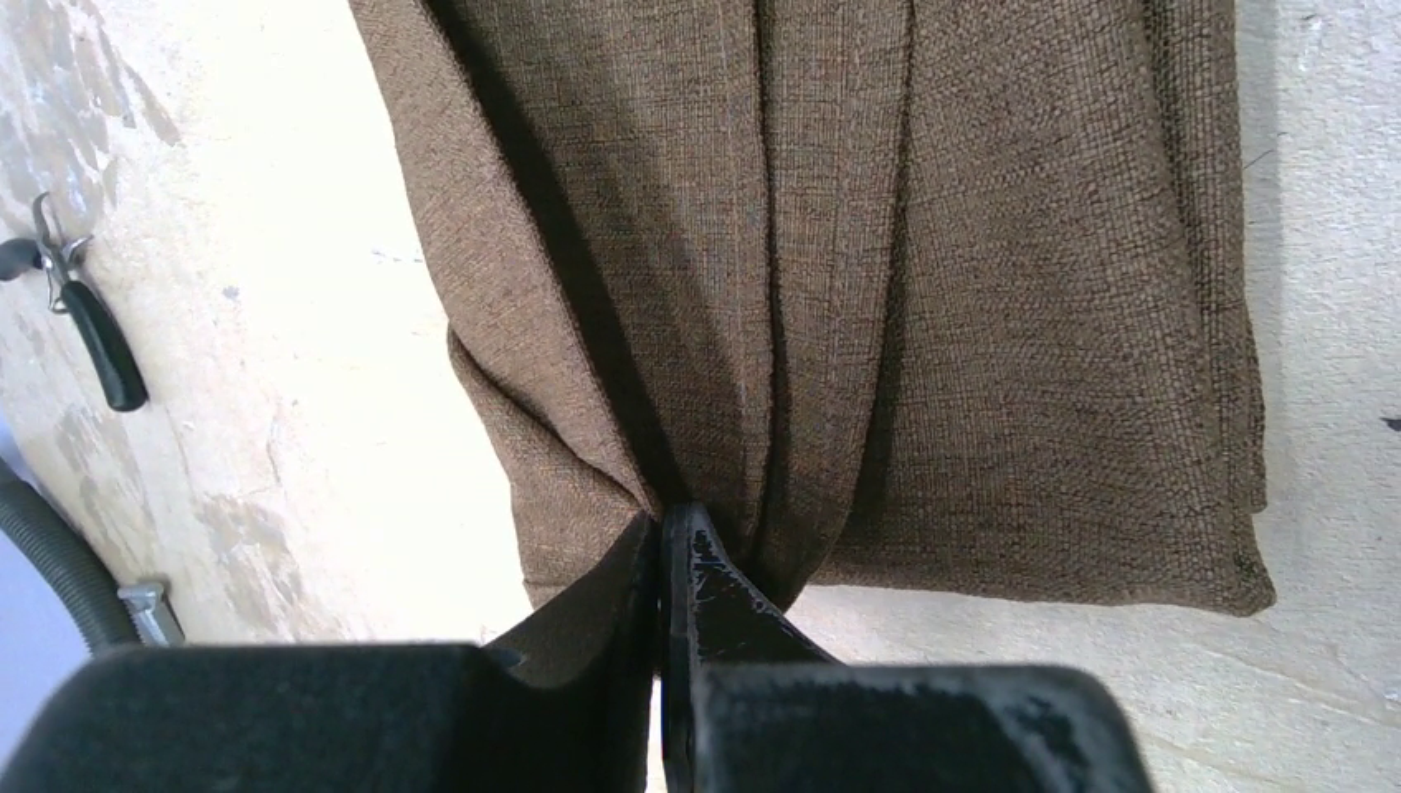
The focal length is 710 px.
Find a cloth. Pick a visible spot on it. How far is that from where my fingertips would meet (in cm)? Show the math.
Where the fingertips would meet: pixel (673, 523), depth ≈ 14.8 cm
Cloth: pixel (830, 232), depth ≈ 13.2 cm
Ahead = object depth - fingertip depth = 13.2 - 14.8 = -1.6 cm
Right of the fingertips ≈ 3.0 cm
Down from the fingertips ≈ -5.7 cm
Distance = √(ahead² + right² + down²) = √((-1.6)² + 3.0² + (-5.7)²) = 6.6 cm
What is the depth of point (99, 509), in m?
0.41
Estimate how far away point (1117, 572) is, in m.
0.12
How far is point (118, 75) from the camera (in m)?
0.25
